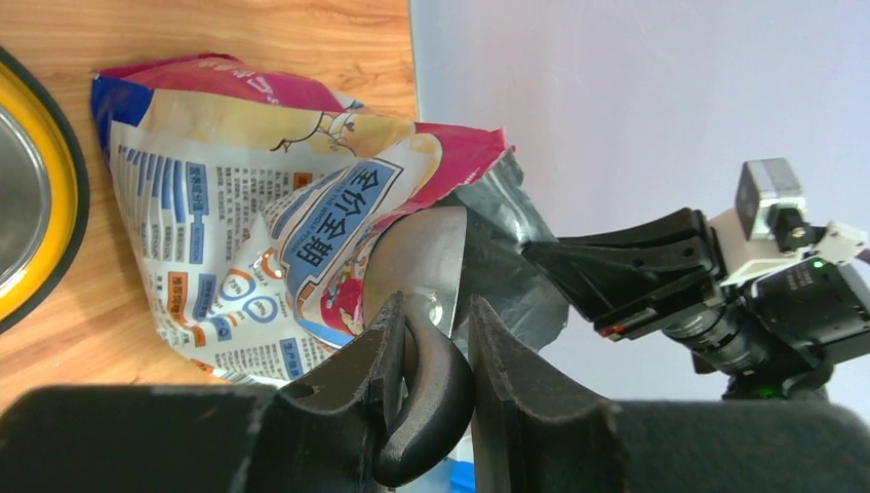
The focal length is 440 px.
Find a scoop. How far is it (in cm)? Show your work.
Pixel: (414, 262)
Opposite edges: (369, 261), (461, 272)
Span in the image = √((461 − 369)² + (272 − 261)²) = 93 px
Physical span ≈ 4.1 cm
Distance = focal length × physical span ÷ span in the image = 440 × 4.1 ÷ 93 = 19.4 cm
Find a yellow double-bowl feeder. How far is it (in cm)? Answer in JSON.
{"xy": [43, 175], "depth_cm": 26.3}
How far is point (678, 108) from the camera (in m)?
0.623
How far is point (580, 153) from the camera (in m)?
0.709
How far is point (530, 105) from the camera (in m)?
0.717
